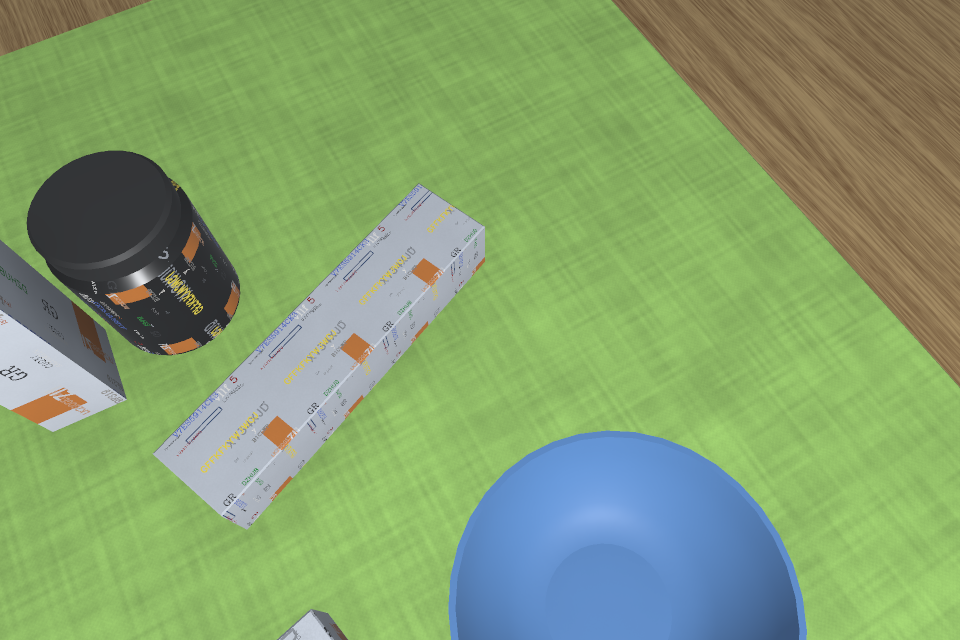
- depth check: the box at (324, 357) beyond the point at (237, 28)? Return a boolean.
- False
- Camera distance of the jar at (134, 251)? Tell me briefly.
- It's roughly 12.4 in from the lens.
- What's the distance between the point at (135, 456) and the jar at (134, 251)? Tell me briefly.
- My estimate is 4.8 in.
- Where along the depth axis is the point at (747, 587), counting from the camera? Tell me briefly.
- Looks like 12.7 in.
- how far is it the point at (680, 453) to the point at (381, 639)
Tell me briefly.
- They're about 6.5 in apart.
